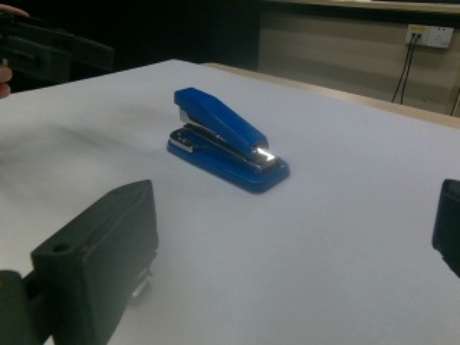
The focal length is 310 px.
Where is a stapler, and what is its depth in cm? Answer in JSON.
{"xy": [217, 141], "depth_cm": 29.5}
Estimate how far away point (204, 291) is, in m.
0.18
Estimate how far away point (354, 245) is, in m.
0.21
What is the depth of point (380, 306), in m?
0.17
